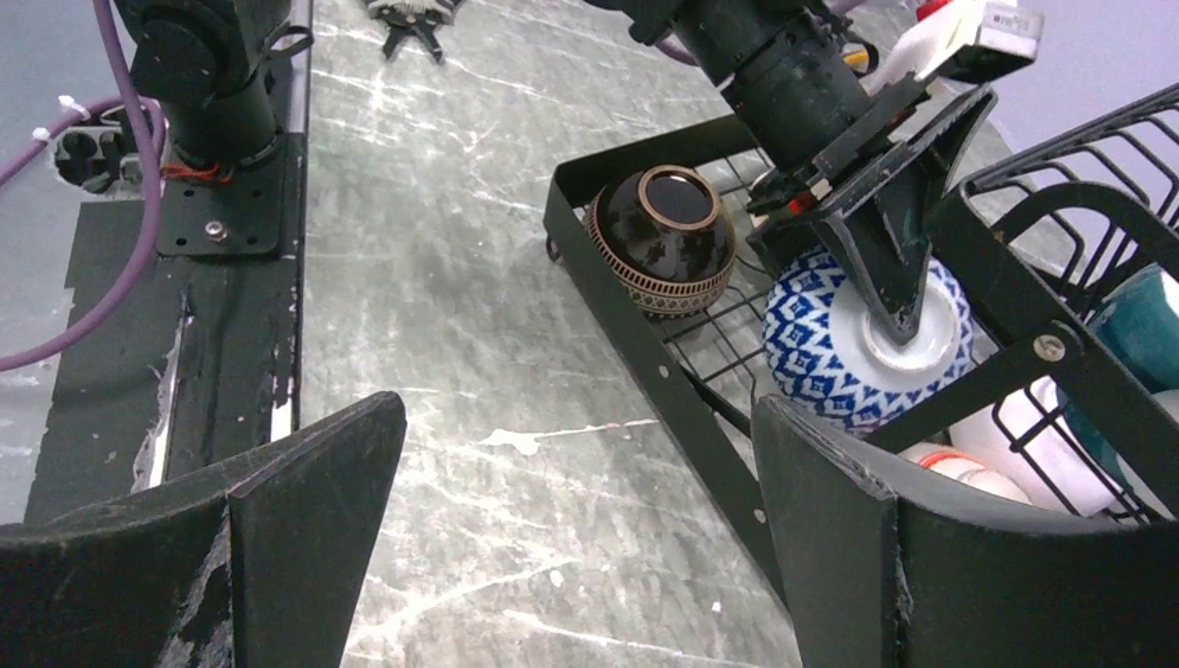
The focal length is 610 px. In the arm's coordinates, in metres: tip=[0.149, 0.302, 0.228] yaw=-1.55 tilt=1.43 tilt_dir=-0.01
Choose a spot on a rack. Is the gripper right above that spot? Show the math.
Rack: pixel (1037, 195)
Spot straight below the gripper: (507, 571)
Error right in the picture ≈ 0.121 m
Error up in the picture ≈ 0.056 m
Picture right, in the arm's axes = (cos(yaw), sin(yaw)) = (cos(-1.55), sin(-1.55)) = (0.021, -1.000)
Picture up, in the arm's axes = (-sin(yaw), cos(yaw)) = (1.000, 0.021)
Move = error right × picture right + error up × picture up = 0.121 × (0.021, -1.000) + 0.056 × (1.000, 0.021) = (0.059, -0.120) m
Target = tip + move = (0.149, 0.302) + (0.059, -0.120) = (0.208, 0.182) m
Distance to move = √(0.059² + (-0.120)²) = 0.134 m
Lined up (within 0.02 m)? 0.134 ≥ 0.02, so no
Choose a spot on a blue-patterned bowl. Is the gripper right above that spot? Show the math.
Blue-patterned bowl: pixel (852, 376)
Spot straight below the gripper: (507, 571)
Error right in the picture ≈ 0.163 m
Error up in the picture ≈ 0.082 m
Picture right, in the arm's axes = (cos(yaw), sin(yaw)) = (cos(-1.55), sin(-1.55)) = (0.021, -1.000)
Picture up, in the arm's axes = (-sin(yaw), cos(yaw)) = (1.000, 0.021)
Move = error right × picture right + error up × picture up = 0.163 × (0.021, -1.000) + 0.082 × (1.000, 0.021) = (0.085, -0.161) m
Target = tip + move = (0.149, 0.302) + (0.085, -0.161) = (0.234, 0.141) m
Distance to move = √(0.085² + (-0.161)²) = 0.182 m
Lined up (within 0.02 m)? 0.182 ≥ 0.02, so no
